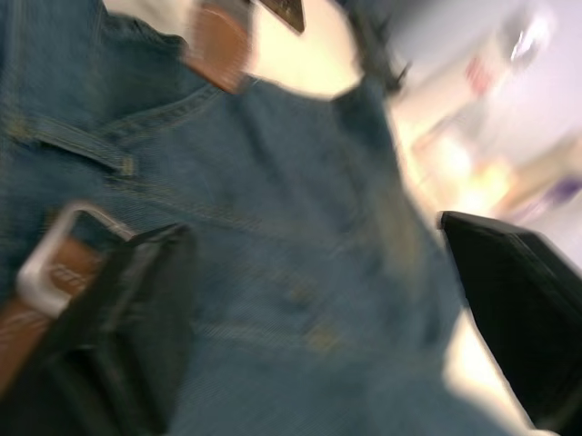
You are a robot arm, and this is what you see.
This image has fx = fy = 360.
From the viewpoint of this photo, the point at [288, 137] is 11.9 inches away.
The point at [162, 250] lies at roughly 2.9 inches from the camera.
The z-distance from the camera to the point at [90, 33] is 7.6 inches.
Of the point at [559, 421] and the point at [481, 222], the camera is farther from the point at [481, 222].
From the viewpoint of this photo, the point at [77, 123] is 6.8 inches away.
